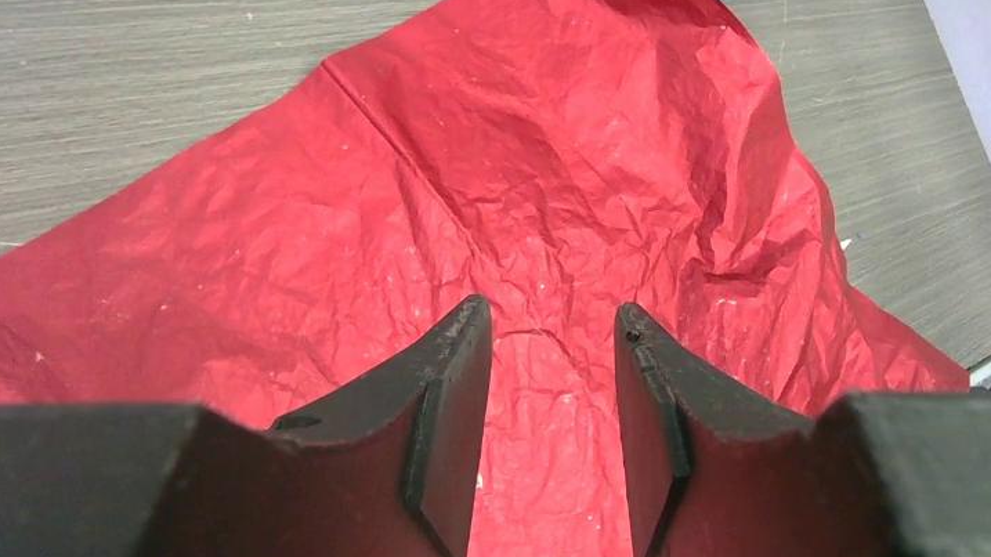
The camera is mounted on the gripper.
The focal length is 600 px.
Looking down the gripper's axis, how far ahead of the tips is the wrapping paper at pixel (532,154) in centimetres?
23.9 centimetres
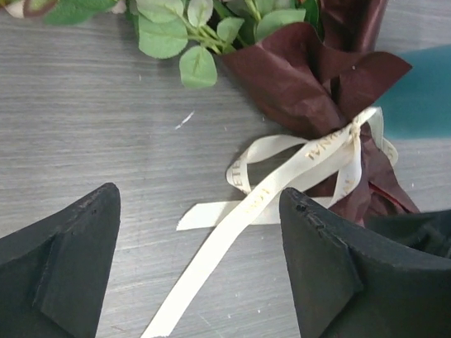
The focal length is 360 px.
Looking down the gripper's axis, how far ahead of the tips is the cream ribbon at pixel (326,156) in centimetres?
11.5 centimetres
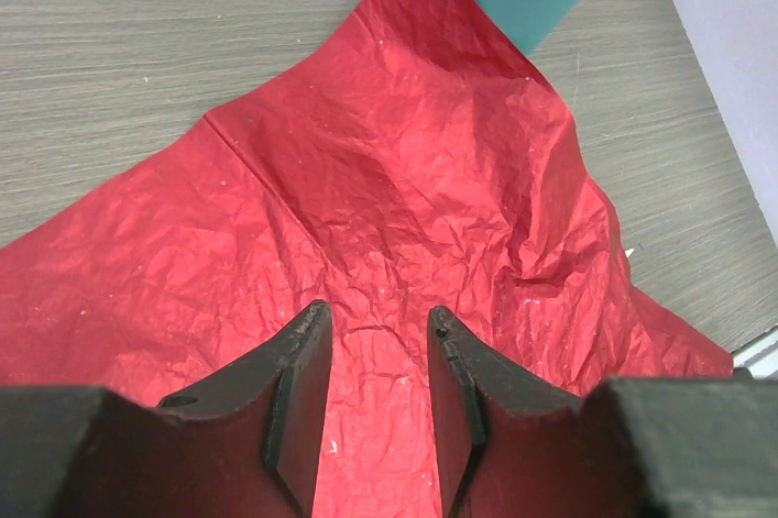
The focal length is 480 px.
Looking down the gripper's axis, how far ahead of the tips is the wrapping paper at pixel (380,188) in centimetres?
23.6 centimetres
